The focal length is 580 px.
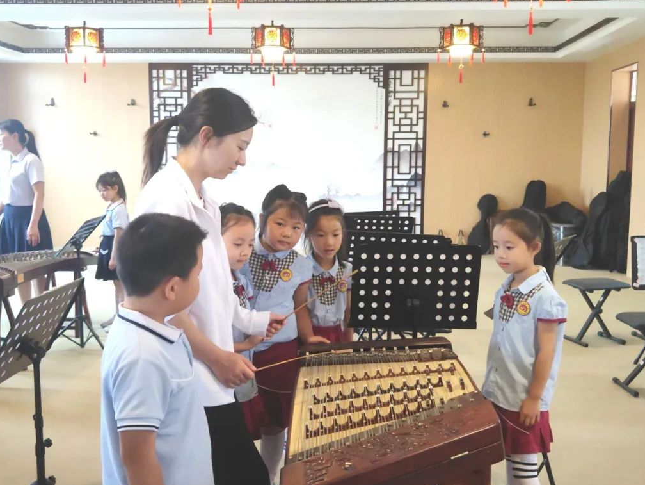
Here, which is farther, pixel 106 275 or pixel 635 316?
pixel 106 275

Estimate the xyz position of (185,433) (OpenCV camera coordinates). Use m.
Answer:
(-0.28, 0.40, 1.22)

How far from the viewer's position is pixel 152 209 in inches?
52.0

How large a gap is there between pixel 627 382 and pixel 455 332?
1.57m

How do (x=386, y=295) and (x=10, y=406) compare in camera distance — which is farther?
(x=10, y=406)

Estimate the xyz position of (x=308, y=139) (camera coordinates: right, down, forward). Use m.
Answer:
(-0.20, -1.52, 8.62)

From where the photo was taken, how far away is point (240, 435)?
4.67ft

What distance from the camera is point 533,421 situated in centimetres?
183

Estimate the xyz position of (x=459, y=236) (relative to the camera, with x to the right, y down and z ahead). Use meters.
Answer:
(2.00, -0.09, 8.48)

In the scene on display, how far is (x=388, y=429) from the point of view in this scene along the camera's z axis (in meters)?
1.26

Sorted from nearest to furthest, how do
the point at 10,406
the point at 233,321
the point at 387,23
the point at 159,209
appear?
1. the point at 159,209
2. the point at 233,321
3. the point at 10,406
4. the point at 387,23

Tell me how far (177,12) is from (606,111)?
5635 millimetres

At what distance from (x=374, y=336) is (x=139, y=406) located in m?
3.68

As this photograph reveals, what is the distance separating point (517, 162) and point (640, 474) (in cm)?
655

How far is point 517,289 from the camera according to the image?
1.93 m

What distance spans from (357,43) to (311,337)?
6601 millimetres

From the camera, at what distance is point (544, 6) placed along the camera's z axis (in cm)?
540

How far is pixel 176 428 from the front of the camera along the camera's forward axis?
1208 millimetres

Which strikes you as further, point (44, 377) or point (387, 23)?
point (387, 23)

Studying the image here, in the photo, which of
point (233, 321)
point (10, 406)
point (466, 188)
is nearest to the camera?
point (233, 321)

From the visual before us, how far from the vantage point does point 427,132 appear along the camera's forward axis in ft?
28.1

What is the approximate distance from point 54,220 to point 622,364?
787 cm
